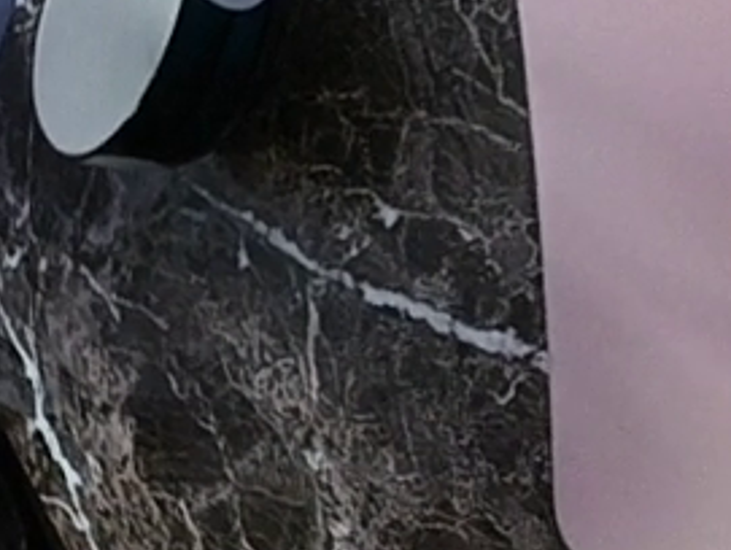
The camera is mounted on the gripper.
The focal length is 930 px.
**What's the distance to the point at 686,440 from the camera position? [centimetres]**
18.0

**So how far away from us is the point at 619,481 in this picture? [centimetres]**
19.0

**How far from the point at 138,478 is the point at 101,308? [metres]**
0.083

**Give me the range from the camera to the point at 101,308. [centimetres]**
40.6

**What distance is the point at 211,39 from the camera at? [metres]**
0.283

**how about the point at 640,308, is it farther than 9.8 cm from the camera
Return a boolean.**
True

